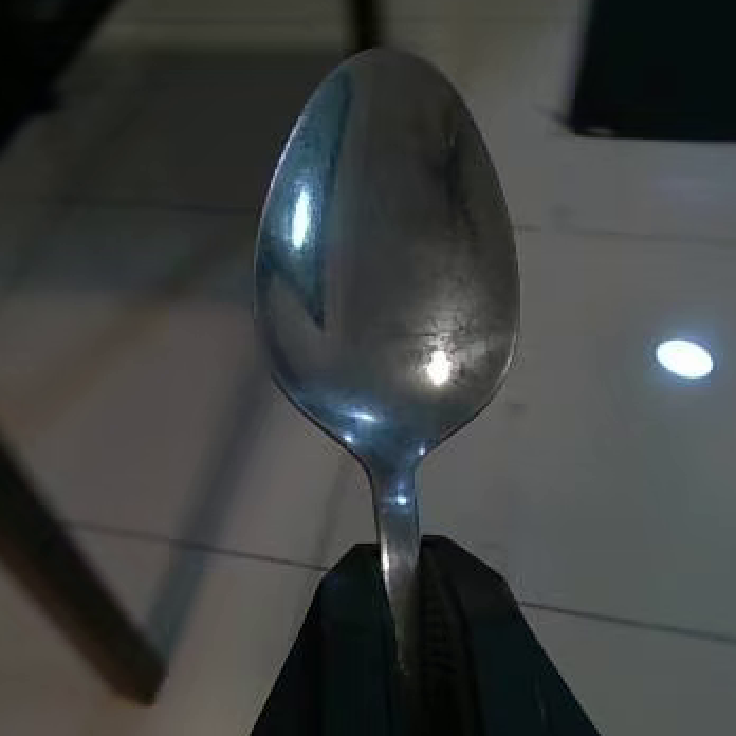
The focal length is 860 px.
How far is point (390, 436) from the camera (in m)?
0.122
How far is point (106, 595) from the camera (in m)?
0.686
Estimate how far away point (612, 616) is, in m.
0.800
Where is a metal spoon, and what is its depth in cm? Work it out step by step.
Pixel: (390, 282)
Endpoints: (269, 361), (514, 350)
Apparent size = √((514 − 269)² + (361 − 350)²) = 245 px
Actual size ≈ 3.6 cm
Depth = focal length × actual size ÷ apparent size = 860 × 3.6 ÷ 245 = 12.6 cm
